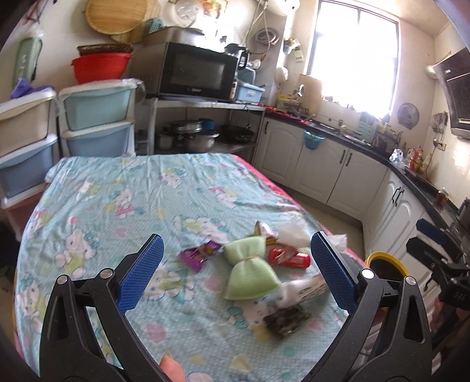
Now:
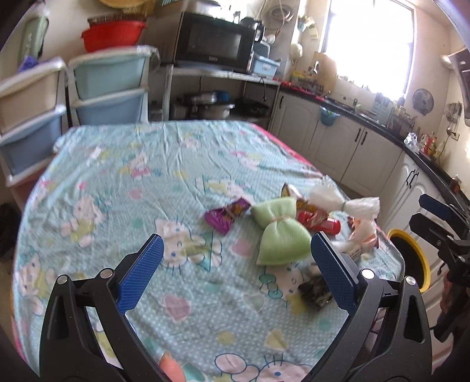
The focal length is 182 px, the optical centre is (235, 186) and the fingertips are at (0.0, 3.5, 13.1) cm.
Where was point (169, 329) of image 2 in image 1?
[149, 350]
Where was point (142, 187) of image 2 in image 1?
[126, 225]
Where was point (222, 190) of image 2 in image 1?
[198, 230]
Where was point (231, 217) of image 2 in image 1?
[203, 256]
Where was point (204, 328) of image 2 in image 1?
[179, 350]
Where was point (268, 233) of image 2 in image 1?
[236, 271]
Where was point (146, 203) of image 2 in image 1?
[129, 241]
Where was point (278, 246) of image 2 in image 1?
[244, 283]
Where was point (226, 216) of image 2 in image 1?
[199, 255]
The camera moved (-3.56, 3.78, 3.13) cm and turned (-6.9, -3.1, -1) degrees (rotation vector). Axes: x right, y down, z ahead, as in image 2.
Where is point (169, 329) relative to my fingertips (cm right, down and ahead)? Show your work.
Same point in image 1: (149, 350)
Lens distortion: too large to triangulate
Depth by eye ≈ 14.8 cm
Right of the camera ≈ -7.5 cm
Down from the camera ≈ 16.2 cm
Offset = (right, down, depth) − fingertips = (-7.5, 16.2, 14.8) − (0.0, 3.5, 13.1) = (-7.5, 12.7, 1.7) cm
Between the fingers? no
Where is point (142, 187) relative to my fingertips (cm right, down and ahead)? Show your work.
Same point in image 1: (126, 225)
Lens distortion: too large to triangulate
Depth by eye ≈ 32.6 cm
Right of the camera ≈ -18.2 cm
Down from the camera ≈ 0.2 cm
Offset = (right, down, depth) − fingertips = (-18.2, 0.2, 32.6) − (0.0, 3.5, 13.1) = (-18.2, -3.3, 19.5) cm
Between the fingers? no
